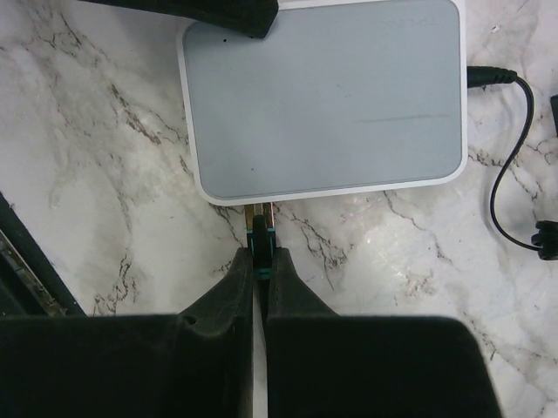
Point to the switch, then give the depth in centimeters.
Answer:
(323, 96), 12.2 centimeters

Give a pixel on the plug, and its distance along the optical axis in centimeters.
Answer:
(261, 235), 13.6 centimeters

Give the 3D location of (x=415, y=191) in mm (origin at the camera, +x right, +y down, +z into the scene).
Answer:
(60, -9, 152)

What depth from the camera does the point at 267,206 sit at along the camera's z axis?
139mm

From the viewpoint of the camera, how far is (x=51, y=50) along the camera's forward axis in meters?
0.139

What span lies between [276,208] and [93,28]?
0.347ft

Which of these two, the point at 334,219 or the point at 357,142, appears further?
the point at 334,219

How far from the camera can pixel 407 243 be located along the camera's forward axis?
15.6 centimetres

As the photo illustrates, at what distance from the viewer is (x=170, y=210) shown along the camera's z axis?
151mm

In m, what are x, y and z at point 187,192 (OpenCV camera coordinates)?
(-0.041, -0.008, 0.150)

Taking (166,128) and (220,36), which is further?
(166,128)

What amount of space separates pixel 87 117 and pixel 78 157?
18 millimetres

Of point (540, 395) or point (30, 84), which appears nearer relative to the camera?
point (30, 84)

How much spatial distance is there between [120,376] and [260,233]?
0.106 meters

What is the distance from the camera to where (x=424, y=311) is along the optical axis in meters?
0.162

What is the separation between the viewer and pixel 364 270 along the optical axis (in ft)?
0.517

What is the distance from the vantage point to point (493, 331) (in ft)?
0.539

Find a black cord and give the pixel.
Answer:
(506, 165)

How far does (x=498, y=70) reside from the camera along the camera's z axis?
0.450ft

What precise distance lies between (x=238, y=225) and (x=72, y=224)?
0.241ft
